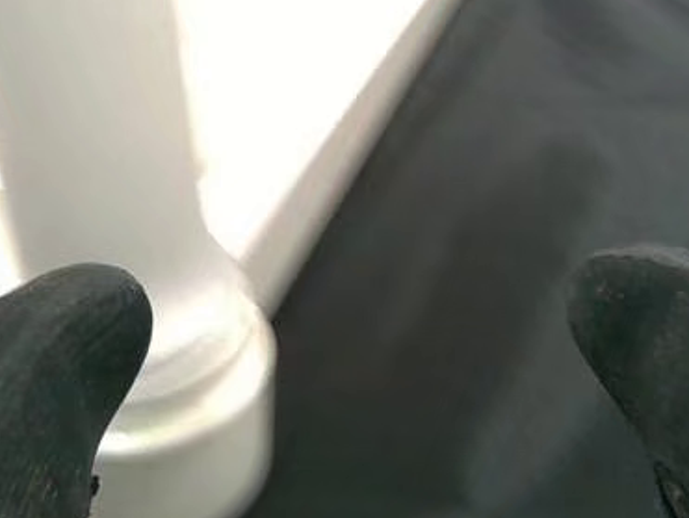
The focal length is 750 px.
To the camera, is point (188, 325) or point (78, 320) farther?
point (188, 325)

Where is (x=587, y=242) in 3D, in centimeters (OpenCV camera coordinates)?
(7.2, -0.5, 22.9)

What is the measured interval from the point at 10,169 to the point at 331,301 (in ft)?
0.334

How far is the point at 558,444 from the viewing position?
0.167 meters

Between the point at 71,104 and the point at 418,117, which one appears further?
the point at 418,117

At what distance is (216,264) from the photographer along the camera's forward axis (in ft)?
0.472

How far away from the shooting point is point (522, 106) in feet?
1.004

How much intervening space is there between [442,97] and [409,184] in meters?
0.076

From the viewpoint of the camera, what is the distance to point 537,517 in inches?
5.97

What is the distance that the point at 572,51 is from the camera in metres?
0.356

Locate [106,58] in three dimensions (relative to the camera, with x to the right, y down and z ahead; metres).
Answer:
(-0.036, -0.031, 0.110)

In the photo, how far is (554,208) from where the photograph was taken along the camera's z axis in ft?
0.800

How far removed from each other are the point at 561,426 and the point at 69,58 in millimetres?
128

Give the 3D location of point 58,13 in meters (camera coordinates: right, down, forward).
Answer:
(-0.043, -0.037, 0.109)

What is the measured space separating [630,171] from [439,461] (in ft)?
0.480

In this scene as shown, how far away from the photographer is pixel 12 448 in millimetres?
65

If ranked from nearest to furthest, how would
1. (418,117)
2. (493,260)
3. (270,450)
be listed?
(270,450)
(493,260)
(418,117)

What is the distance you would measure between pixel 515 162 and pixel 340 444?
0.468ft

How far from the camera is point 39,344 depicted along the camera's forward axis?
0.239 ft

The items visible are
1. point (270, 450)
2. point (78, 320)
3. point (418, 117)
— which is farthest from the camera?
point (418, 117)

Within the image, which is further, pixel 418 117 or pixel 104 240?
pixel 418 117

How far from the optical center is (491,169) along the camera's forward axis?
264mm
